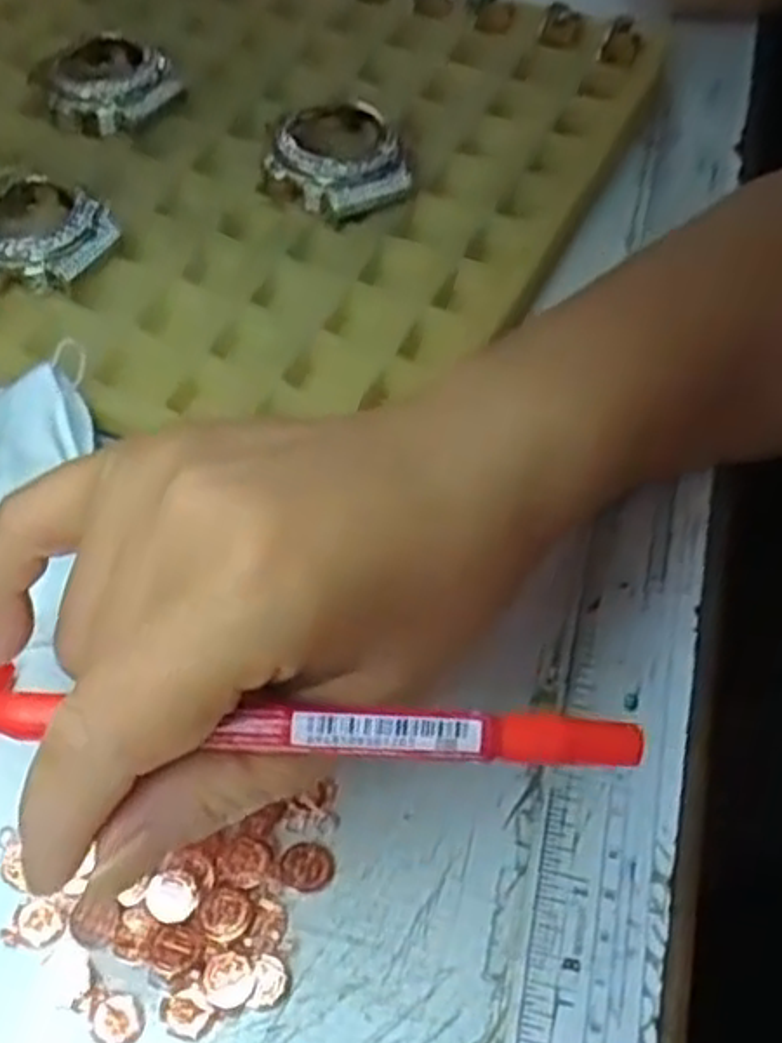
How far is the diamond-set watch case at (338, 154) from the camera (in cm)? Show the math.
Edges: (262, 164), (411, 164)
Physical size ≈ 4.9 cm
Size in the image = 411 - 262 = 149 px
Focal length ≈ 1070 px
Depth = focal length × physical size / size in the image = 1070 × 4.9 / 149 = 35.2 cm
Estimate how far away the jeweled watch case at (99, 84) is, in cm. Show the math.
Edges: (55, 119), (163, 52)
Physical size ≈ 4.6 cm
Size in the image = √((163 - 55)² + (119 - 52)²) = 127 px
Depth = focal length × physical size / size in the image = 1070 × 4.6 / 127 = 38.8 cm
